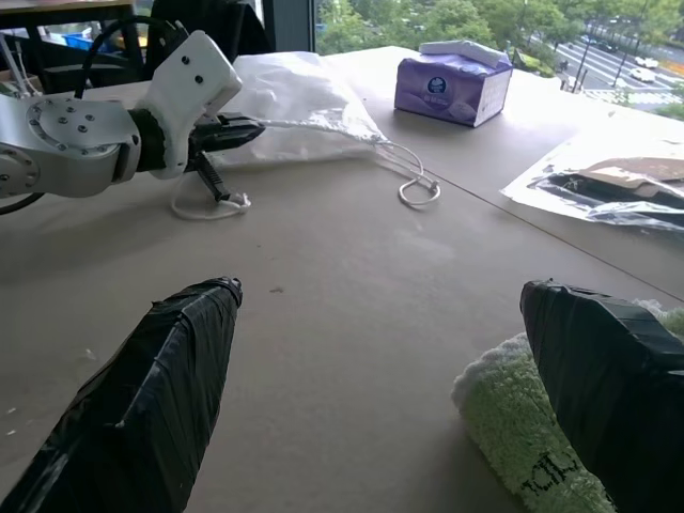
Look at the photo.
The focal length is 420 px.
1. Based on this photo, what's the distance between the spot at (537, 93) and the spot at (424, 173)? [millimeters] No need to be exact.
337 millimeters
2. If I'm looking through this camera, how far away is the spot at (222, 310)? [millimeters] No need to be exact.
89 millimeters
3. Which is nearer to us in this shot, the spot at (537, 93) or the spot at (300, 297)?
the spot at (300, 297)
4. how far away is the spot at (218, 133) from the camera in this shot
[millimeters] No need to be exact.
349 millimeters
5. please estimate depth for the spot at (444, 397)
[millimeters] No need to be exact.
206 millimeters
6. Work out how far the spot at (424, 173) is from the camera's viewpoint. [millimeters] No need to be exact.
407 millimeters
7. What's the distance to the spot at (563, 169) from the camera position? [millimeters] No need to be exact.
379 millimeters
